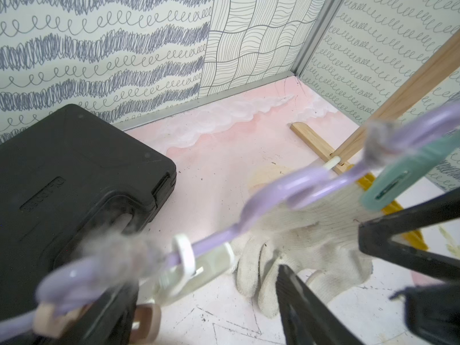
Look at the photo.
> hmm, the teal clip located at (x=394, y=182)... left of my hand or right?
right
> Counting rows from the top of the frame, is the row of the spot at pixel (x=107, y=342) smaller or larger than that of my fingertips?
larger
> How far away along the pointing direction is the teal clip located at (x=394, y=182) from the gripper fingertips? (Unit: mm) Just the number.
51
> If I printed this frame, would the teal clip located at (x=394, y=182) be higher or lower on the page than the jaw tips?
higher
